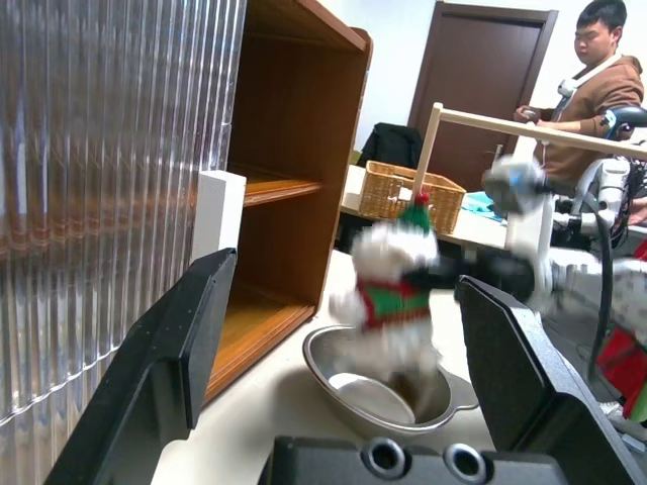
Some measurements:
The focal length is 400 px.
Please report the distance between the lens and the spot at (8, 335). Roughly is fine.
roughly 0.16 metres
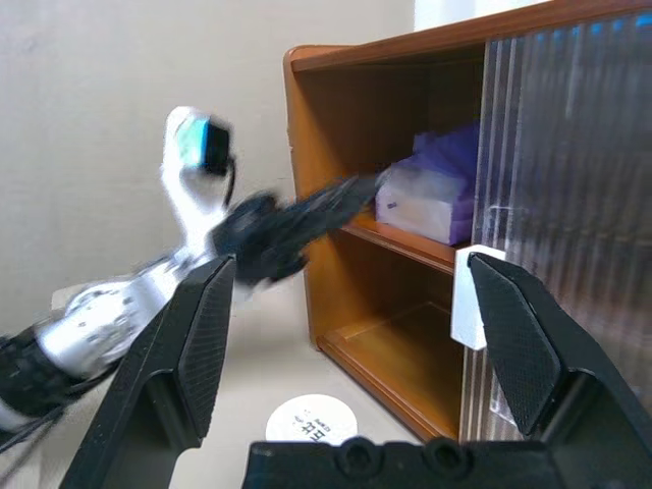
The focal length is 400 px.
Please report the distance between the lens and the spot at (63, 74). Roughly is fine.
roughly 0.76 metres
